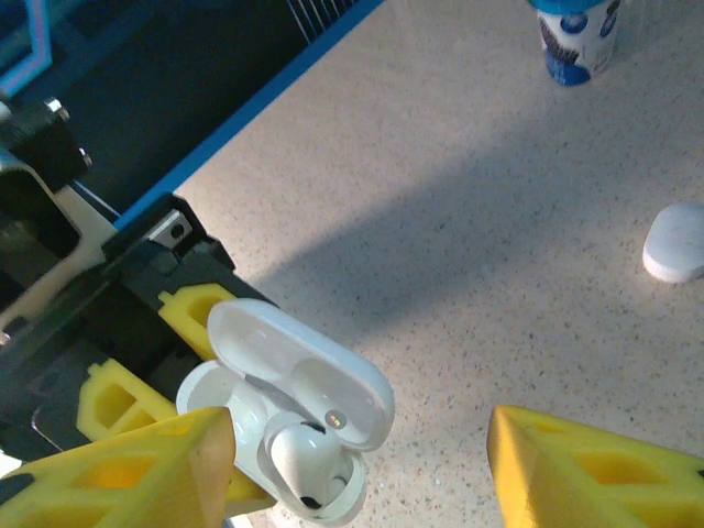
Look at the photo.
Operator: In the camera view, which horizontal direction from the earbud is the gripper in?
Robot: right
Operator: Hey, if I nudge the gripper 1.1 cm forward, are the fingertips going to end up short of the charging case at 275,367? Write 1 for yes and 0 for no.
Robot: 1
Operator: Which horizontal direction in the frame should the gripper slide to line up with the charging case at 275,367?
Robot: left
